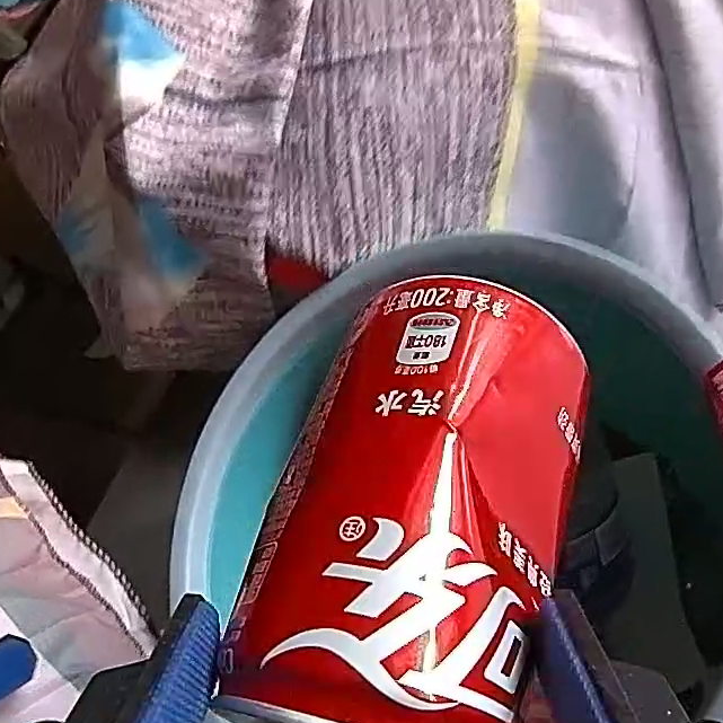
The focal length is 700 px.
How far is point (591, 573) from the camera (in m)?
0.28
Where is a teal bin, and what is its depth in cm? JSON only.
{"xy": [647, 352], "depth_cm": 22.9}
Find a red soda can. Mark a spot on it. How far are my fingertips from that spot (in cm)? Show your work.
Where the fingertips would meet: at (384, 626), depth: about 12.9 cm
Red soda can: at (378, 642), depth: about 9.8 cm
Forward = object depth - fingertip depth = 9.8 - 12.9 = -3.1 cm
Right of the fingertips: about -0.1 cm
Down from the fingertips: about -0.6 cm
Distance = sqrt(forward^2 + right^2 + down^2) = sqrt((-3.1)^2 + (-0.1)^2 + (-0.6)^2) = 3.2 cm
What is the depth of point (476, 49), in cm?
25.3
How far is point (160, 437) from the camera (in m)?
0.78
